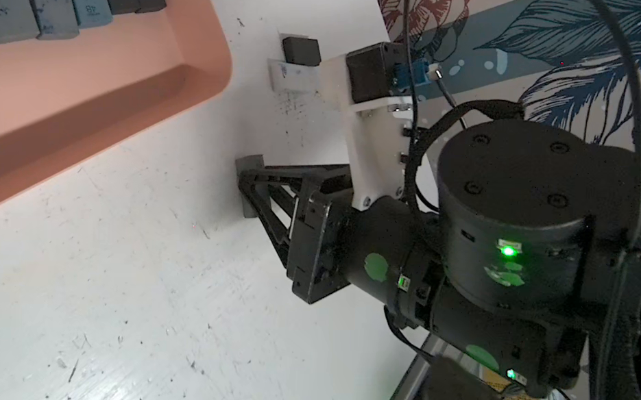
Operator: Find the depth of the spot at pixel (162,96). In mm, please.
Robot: Maybe 308 millimetres.
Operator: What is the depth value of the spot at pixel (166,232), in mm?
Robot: About 307 millimetres from the camera.
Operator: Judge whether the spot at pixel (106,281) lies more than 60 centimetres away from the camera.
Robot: no
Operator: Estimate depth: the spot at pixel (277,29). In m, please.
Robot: Roughly 0.428 metres.
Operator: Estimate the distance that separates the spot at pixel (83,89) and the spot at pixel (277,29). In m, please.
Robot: ~0.219 metres
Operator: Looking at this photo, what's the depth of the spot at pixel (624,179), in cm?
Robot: 20.9 centimetres.
